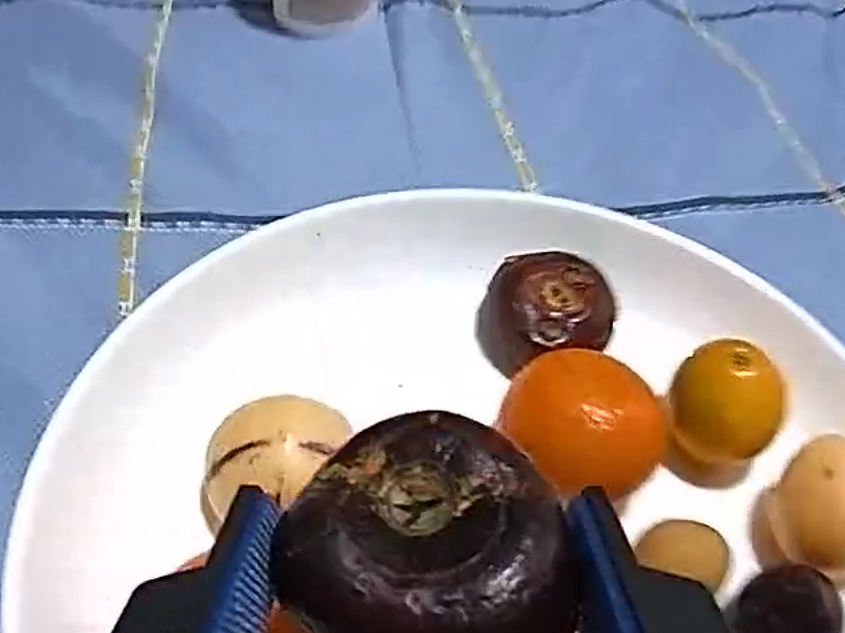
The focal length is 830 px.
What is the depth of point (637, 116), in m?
0.380
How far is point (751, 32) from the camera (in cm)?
45.6
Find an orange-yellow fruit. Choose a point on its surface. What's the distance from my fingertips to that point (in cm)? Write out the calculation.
Where the fingertips would meet: pixel (416, 522), depth ≈ 13.1 cm
Orange-yellow fruit: pixel (590, 424), depth ≈ 20.5 cm
Forward = object depth - fingertip depth = 20.5 - 13.1 = 7.4 cm
Right of the fingertips ≈ 4.4 cm
Down from the fingertips ≈ -0.5 cm
Straight-line distance = √(forward² + right² + down²) = √(7.4² + 4.4² + (-0.5)²) = 8.6 cm
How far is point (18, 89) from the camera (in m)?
0.337
